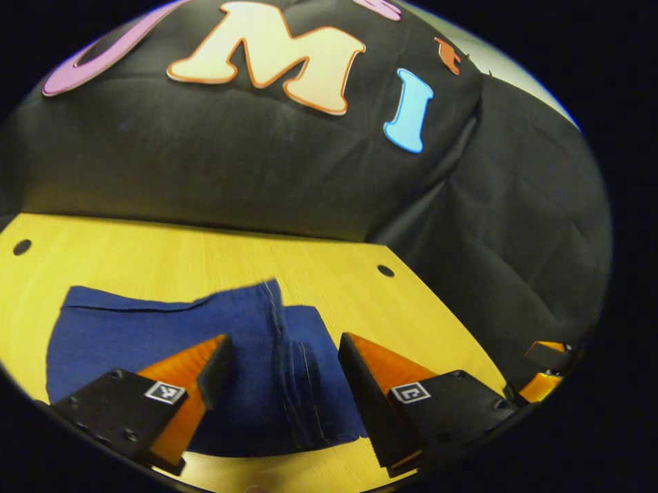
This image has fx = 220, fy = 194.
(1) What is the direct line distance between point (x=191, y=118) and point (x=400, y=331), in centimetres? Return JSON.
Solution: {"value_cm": 55.8}
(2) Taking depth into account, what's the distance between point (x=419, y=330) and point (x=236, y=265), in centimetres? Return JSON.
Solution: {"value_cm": 39.4}
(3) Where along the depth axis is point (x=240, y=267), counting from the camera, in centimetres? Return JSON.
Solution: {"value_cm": 35.9}
